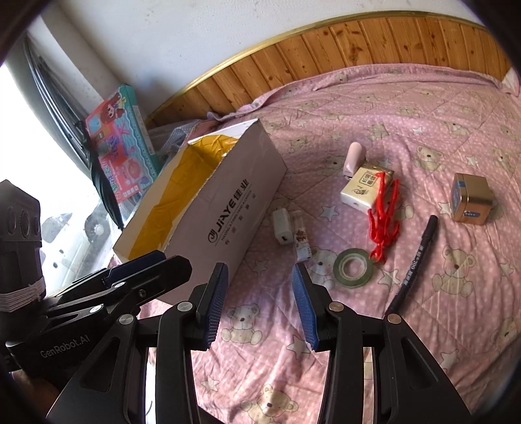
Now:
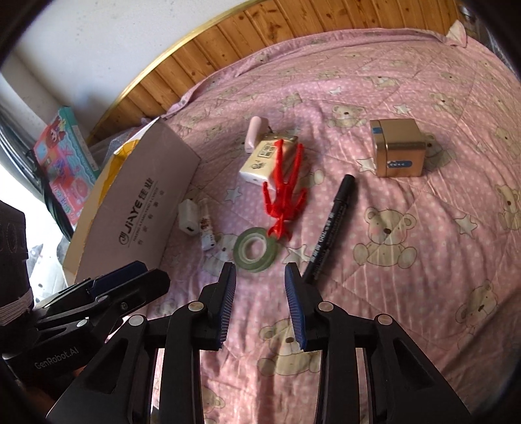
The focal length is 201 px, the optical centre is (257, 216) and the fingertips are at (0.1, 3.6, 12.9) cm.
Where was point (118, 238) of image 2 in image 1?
[207, 236]
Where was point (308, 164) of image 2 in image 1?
[400, 198]
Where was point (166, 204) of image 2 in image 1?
[256, 208]
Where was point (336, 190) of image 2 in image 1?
[423, 227]
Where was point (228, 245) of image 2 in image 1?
[325, 260]
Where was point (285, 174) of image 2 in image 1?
[384, 204]
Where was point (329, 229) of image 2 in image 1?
[419, 259]
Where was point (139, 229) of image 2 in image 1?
[228, 229]
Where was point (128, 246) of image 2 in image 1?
[215, 245]
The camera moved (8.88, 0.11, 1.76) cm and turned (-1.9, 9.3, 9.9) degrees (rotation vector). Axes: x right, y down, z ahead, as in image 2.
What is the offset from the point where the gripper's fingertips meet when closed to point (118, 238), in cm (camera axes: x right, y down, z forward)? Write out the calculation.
Match in image 1: (207, 236)
Lens distortion: too large to triangulate
Estimated depth ≈ 22.2 cm
Right of the camera ≈ -18.8 cm
Down from the camera ≈ 3.0 cm
From the fingertips = (right, down, depth) − fingertips = (-18.8, 3.0, 22.2) − (0.1, 3.6, 12.9) = (-18.9, -0.6, 9.3) cm
Is that point where the fingertips would close? no
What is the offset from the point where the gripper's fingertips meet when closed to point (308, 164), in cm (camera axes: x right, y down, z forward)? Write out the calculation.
Match in image 1: (400, 198)
Lens distortion: too large to triangulate
Estimated depth ≈ 23.6 cm
Right of the camera ≈ 6.3 cm
Down from the camera ≈ -6.4 cm
From the fingertips = (right, down, depth) − fingertips = (6.3, -6.4, 23.6) − (0.1, 3.6, 12.9) = (6.2, -10.0, 10.7) cm
Is that point where the fingertips would close? no
